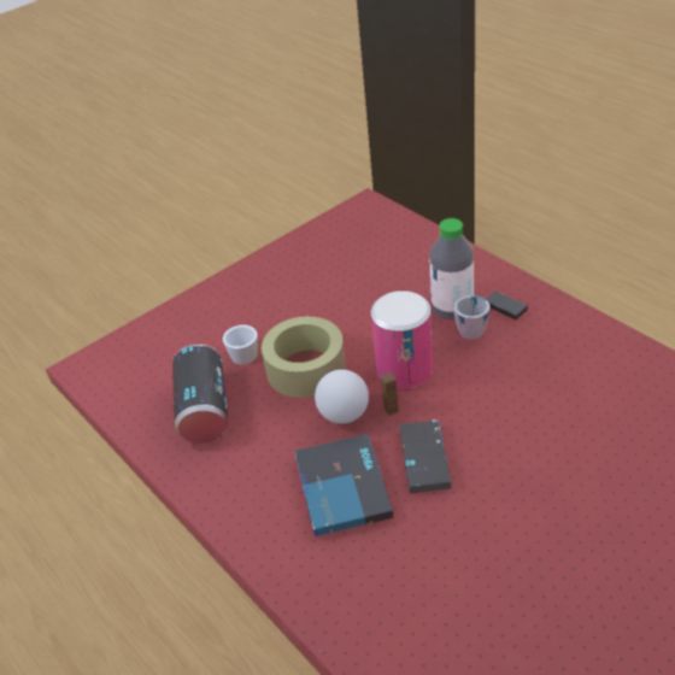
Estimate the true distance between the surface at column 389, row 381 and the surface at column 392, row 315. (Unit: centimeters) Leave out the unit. 8.3
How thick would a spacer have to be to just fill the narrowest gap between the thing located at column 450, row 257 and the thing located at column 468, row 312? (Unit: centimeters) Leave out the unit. 0.7
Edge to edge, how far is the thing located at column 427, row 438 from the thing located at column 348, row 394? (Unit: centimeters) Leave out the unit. 4.6
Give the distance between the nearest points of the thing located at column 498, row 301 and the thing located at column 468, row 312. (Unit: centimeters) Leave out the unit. 3.4
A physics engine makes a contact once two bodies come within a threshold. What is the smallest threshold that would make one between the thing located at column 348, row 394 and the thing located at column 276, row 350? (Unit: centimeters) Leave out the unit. 1.6
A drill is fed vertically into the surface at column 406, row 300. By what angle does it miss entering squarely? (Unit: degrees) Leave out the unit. 0
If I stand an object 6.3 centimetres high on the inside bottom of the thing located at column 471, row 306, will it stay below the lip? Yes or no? no
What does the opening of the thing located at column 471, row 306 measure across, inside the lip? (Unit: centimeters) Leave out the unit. 4.1
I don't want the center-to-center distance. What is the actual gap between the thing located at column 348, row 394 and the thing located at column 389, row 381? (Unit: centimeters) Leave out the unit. 1.8
